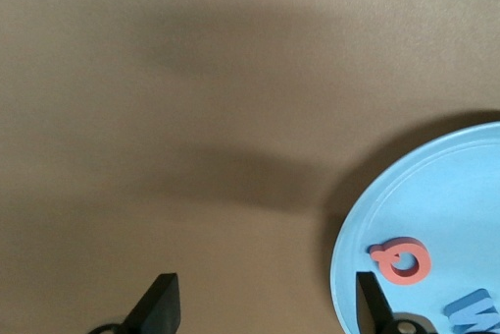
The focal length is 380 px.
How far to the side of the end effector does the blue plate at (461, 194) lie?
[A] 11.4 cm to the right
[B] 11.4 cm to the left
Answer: A
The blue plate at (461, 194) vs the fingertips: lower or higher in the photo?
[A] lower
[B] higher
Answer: B
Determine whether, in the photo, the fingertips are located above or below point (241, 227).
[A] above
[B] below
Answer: B
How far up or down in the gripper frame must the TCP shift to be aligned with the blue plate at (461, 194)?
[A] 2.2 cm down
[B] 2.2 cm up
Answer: B
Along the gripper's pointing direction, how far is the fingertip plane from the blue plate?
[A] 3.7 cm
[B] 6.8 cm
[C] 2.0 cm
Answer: B
